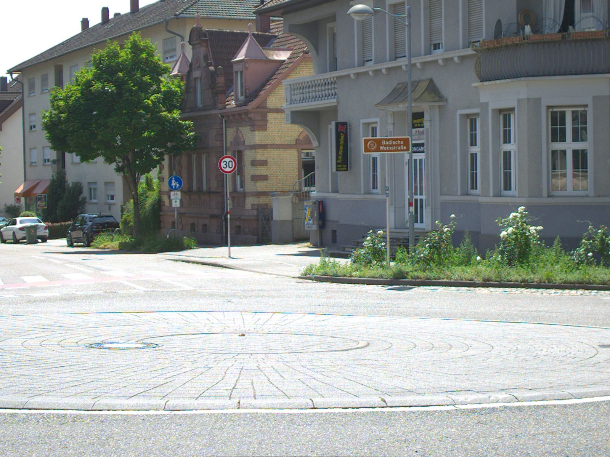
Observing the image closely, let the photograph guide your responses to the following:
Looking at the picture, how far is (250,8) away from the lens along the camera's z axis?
73935mm

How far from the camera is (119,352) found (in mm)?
12565

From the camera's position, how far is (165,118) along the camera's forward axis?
177 ft

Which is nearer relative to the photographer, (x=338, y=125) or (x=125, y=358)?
(x=125, y=358)

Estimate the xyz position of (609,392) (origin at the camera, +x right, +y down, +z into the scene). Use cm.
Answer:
(223, 119, 960)

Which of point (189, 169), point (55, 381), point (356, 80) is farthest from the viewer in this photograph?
point (189, 169)

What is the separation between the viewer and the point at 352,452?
741 cm

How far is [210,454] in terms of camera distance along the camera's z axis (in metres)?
7.30

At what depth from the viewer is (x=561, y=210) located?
3190cm

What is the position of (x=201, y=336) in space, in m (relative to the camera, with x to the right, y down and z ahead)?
(-1.15, 1.19, 14.53)

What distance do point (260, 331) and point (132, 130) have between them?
39.0 meters

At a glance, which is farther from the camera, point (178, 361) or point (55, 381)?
point (178, 361)

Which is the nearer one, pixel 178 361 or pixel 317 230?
pixel 178 361

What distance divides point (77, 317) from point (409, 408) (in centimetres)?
913

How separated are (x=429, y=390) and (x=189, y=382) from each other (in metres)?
1.91

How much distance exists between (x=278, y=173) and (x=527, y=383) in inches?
1669

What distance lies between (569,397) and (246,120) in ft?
148

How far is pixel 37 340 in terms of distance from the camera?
45.4ft

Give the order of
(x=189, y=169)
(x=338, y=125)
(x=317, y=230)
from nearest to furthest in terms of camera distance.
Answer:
(x=338, y=125)
(x=317, y=230)
(x=189, y=169)

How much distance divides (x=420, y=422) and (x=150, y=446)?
180cm

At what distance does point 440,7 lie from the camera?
3753cm

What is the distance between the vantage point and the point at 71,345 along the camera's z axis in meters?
13.1

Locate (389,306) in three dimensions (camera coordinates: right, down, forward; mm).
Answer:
(1315, 1198, 20263)
